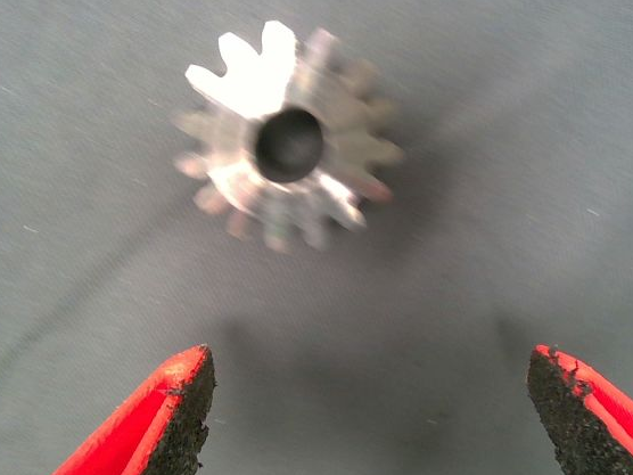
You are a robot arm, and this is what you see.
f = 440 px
> What distance is the small silver toothed gear at (286, 147) from the camera at? Tell me briefly.
Close to 0.092 m.
> What distance is the spot at pixel (485, 468) from the camera at? Tell me briefly.
Close to 0.147 m.
> What distance is the spot at pixel (565, 178) from the camera at? Tell me briefly.
Close to 0.117 m.
> What distance is the spot at pixel (586, 1) from the camera at? Tell me briefly.
Close to 0.104 m.
> What distance is the spot at pixel (427, 136) from the camera at? Tell me briefly.
Close to 0.111 m.
> What distance is the spot at pixel (477, 455) from the camera at? Tell me briefly.
Close to 0.144 m.
